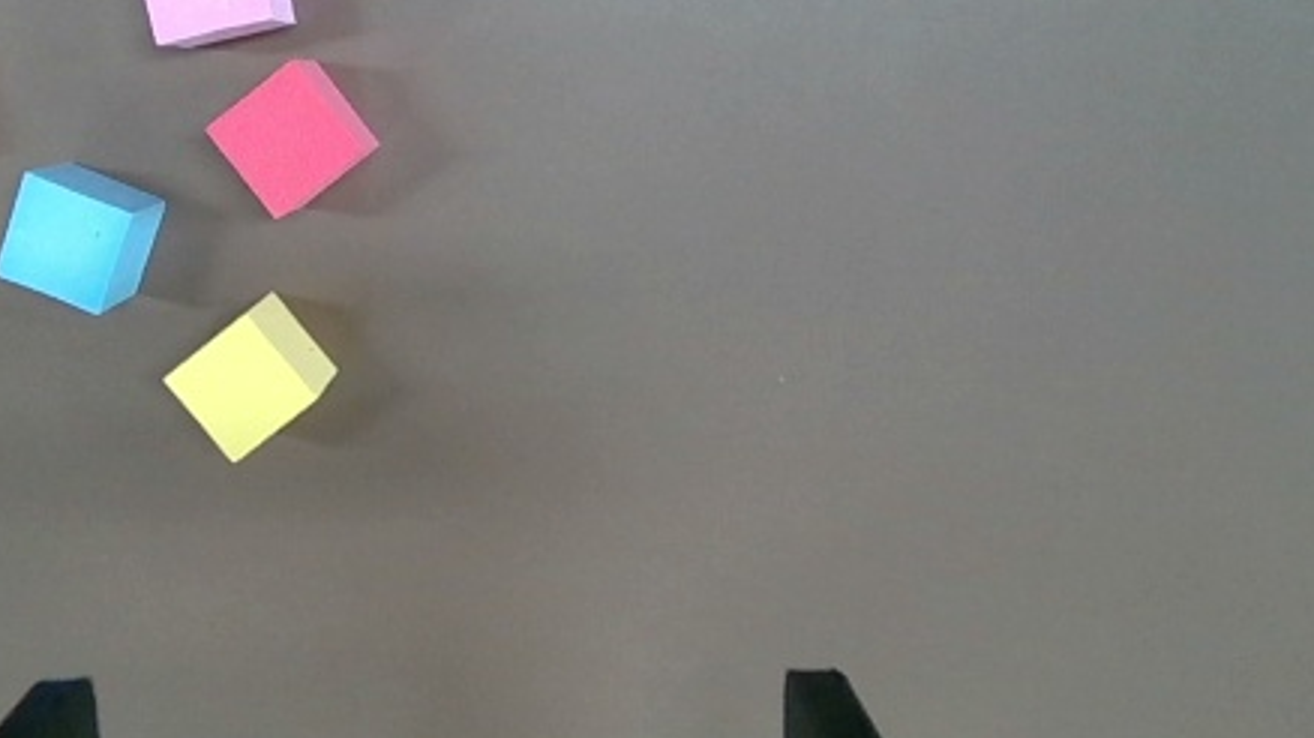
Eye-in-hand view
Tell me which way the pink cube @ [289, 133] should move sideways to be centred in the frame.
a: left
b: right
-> b
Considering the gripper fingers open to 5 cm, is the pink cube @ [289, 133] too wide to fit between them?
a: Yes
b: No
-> a
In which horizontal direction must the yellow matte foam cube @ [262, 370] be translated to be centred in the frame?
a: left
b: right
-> b
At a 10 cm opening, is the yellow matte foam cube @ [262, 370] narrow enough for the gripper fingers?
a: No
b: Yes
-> b
